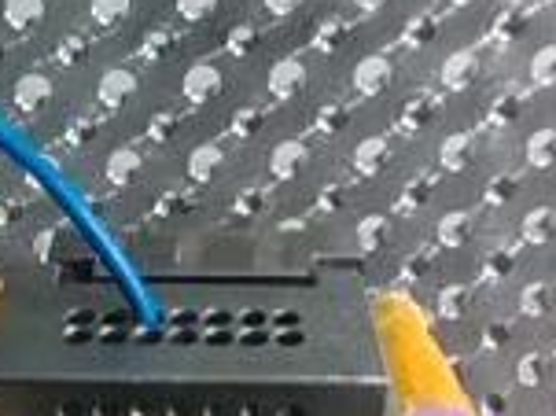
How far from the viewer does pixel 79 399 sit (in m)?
0.13

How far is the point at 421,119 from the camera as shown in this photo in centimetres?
27.2

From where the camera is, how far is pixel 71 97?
263 mm

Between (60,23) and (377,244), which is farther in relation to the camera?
(377,244)

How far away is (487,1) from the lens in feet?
0.85

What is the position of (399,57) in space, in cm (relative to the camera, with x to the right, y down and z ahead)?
(2.9, -3.6, 26.4)

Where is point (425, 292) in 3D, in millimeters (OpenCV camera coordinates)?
(37, 21, 289)

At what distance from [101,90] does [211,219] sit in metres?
0.04

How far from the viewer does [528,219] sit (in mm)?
285

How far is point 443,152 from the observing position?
0.28 m

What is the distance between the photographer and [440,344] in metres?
0.30

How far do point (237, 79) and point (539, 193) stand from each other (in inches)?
3.14

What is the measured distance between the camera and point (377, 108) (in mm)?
269

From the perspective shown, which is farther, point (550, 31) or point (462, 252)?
point (462, 252)

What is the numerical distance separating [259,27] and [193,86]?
0.02 m

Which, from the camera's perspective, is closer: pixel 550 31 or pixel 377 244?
pixel 550 31

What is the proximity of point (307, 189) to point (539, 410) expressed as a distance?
0.09 meters

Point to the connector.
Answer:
[185, 358]
